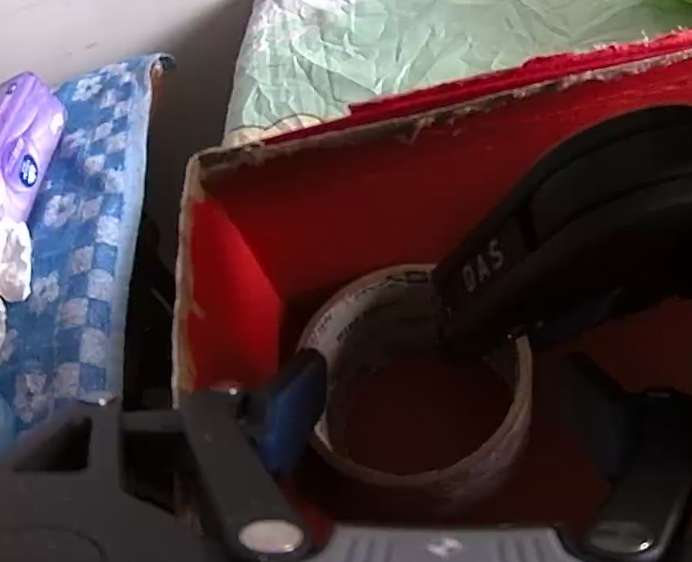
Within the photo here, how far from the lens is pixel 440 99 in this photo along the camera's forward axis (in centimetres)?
16.5

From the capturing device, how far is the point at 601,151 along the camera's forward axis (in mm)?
96

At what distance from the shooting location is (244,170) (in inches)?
6.88

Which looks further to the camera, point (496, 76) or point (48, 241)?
point (48, 241)

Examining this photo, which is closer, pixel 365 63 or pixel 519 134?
pixel 519 134

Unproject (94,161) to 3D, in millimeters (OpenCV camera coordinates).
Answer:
(-197, -86, 426)

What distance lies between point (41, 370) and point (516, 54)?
37.0 cm

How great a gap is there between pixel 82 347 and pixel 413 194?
0.814 feet

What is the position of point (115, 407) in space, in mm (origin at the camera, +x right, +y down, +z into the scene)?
(-41, 23, 99)

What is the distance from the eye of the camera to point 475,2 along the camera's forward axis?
16.18 inches

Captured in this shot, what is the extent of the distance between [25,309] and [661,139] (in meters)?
0.391

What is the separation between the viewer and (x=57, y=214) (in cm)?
41.3

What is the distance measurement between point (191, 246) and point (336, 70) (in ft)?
0.927

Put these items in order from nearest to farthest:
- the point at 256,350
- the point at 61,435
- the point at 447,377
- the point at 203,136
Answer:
1. the point at 61,435
2. the point at 256,350
3. the point at 447,377
4. the point at 203,136

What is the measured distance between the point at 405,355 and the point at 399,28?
274mm

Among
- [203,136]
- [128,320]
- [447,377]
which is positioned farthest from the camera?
[203,136]

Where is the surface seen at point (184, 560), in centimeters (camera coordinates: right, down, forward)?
(-1.9, 3.1, 6.0)

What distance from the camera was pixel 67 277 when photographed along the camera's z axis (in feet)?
1.224

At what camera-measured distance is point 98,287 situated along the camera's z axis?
1.199 ft

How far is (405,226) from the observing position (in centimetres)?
20.3

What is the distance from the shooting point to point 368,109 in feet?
0.555

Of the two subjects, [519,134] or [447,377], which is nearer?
[519,134]

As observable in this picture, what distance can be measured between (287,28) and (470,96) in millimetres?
336
